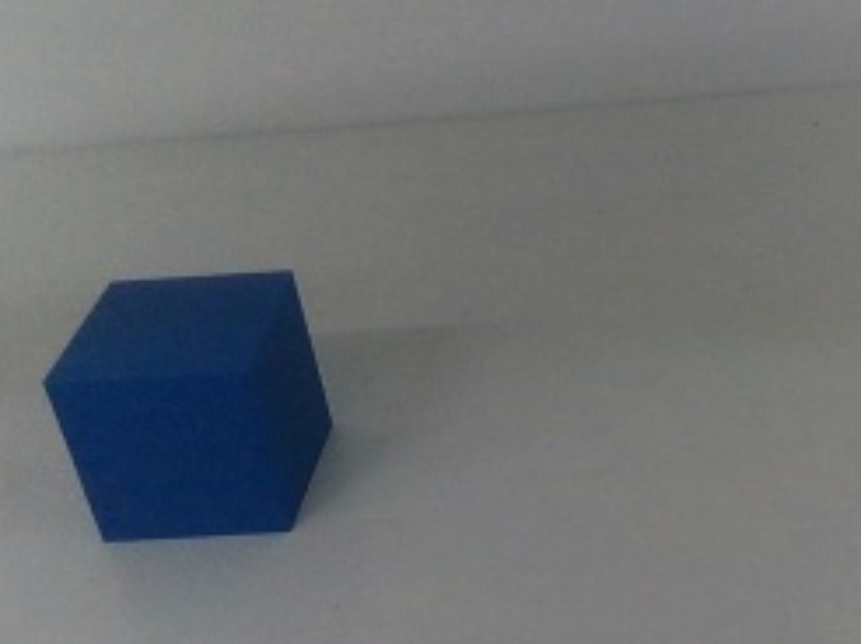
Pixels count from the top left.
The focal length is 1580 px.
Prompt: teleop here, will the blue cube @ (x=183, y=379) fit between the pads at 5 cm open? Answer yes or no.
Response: no

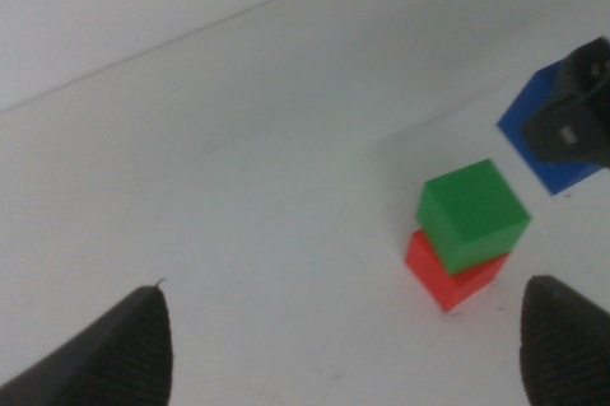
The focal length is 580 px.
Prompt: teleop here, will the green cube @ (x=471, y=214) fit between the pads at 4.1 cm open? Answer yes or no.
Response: no

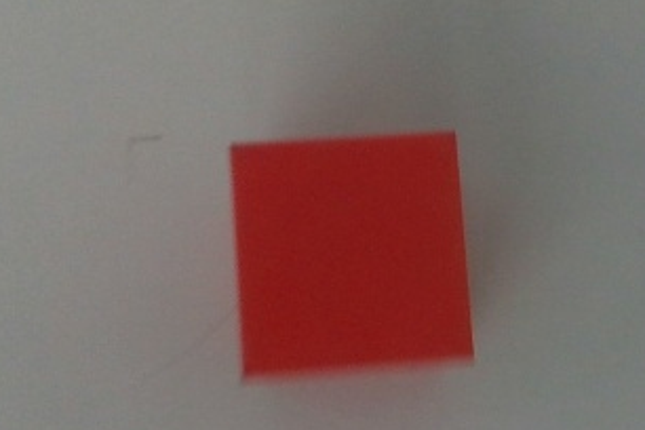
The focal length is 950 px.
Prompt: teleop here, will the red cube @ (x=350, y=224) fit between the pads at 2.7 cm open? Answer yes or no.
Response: no

